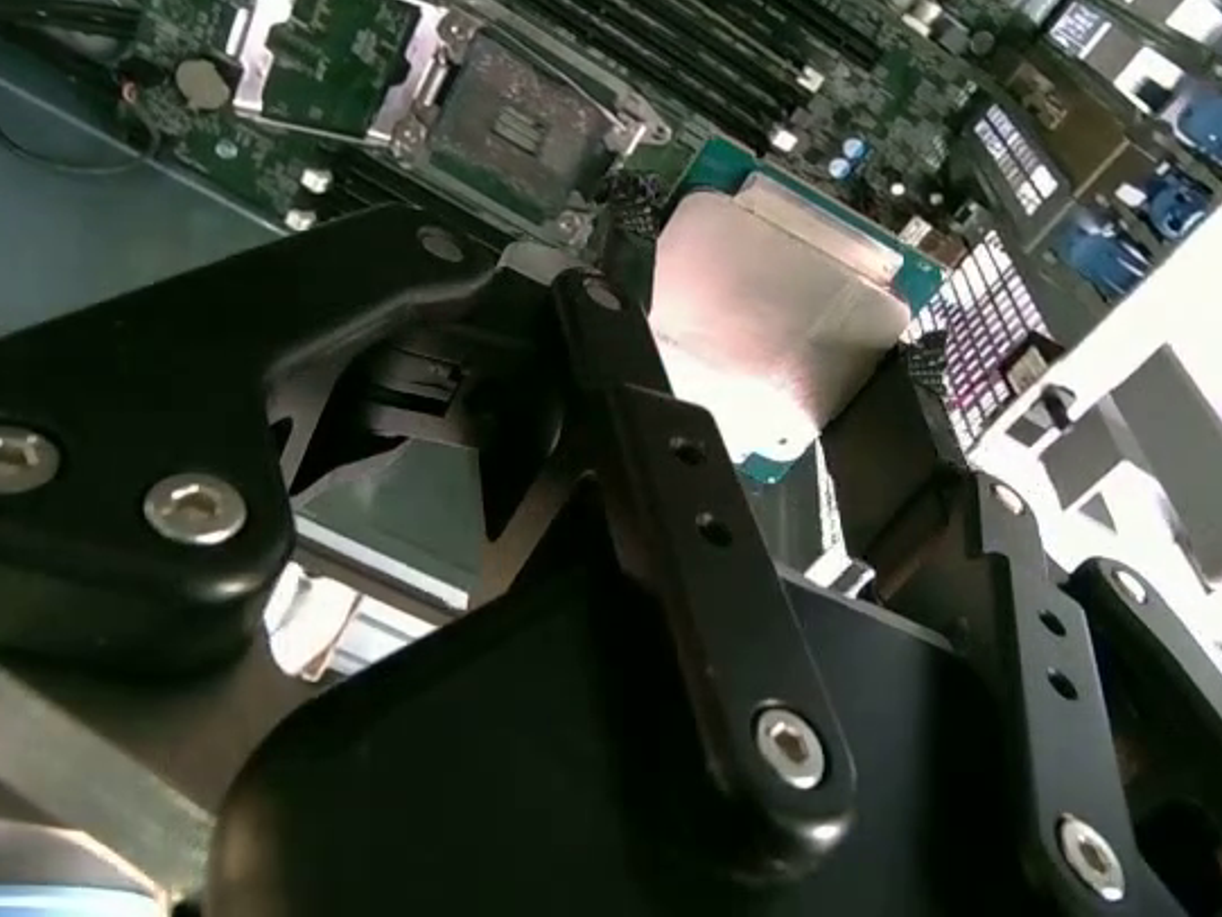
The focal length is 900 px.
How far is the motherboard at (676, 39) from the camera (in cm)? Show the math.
Physical span: about 33.5 cm
Edge pixels: (138, 39), (1026, 39)
Span in pixels = 1026 - 138 = 888 px
Depth = focal length * physical span / span in pixels = 900 * 33.5 / 888 = 34.0 cm
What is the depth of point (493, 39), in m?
0.332
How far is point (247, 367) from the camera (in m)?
0.076
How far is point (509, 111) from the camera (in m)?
0.348
